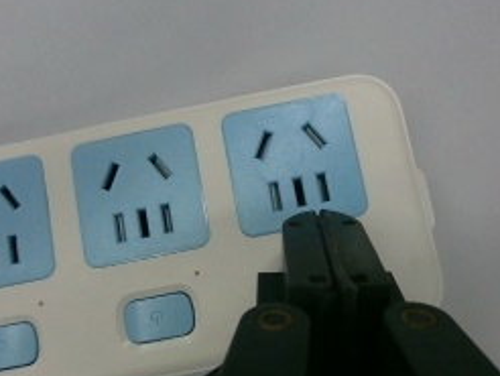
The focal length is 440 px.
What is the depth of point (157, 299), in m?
0.113
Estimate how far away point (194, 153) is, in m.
0.118
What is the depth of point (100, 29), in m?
0.156
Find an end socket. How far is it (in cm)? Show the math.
Position in the image: (293, 165)
Opposite edges: (231, 177), (357, 152)
Apparent span = √((357 - 231)² + (177 - 152)²) = 128 px
Actual span ≈ 3.4 cm
Depth = focal length · actual span / apparent span = 440 · 3.4 / 128 = 11.7 cm
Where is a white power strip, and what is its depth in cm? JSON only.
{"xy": [157, 257], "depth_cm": 11.5}
